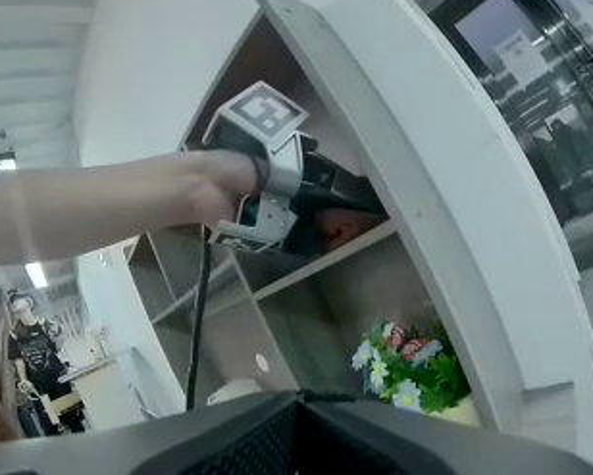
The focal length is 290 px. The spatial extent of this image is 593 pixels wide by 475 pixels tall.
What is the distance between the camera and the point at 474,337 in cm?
23.8

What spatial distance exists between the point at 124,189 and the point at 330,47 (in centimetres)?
29.0

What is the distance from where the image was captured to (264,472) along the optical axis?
0.259 feet

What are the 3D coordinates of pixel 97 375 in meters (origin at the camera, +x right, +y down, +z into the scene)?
(-1.165, 0.804, 1.397)

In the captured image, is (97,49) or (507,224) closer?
(507,224)

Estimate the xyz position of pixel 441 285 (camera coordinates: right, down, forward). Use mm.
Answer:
(126, 41, 233)

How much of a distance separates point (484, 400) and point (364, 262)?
0.846 ft

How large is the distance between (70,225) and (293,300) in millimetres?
338

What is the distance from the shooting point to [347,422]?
3.13 inches

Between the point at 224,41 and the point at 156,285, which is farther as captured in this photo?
the point at 156,285

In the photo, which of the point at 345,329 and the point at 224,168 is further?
the point at 345,329

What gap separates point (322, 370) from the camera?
17.44 inches

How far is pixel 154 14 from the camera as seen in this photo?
71.5 cm

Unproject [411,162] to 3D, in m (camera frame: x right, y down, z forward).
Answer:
(0.131, -0.086, 0.314)

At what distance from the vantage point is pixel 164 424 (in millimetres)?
73

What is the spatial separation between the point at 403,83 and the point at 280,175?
226 mm

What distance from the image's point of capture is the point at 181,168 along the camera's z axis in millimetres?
241

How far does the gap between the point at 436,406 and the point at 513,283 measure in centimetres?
17.5

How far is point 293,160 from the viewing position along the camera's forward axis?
0.253 meters

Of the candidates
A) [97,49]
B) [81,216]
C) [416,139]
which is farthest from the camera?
[97,49]

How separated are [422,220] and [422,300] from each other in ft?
0.568

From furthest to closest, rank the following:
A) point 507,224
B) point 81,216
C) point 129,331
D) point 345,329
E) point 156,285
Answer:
point 129,331 → point 156,285 → point 345,329 → point 507,224 → point 81,216

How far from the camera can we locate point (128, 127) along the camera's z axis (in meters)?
1.020
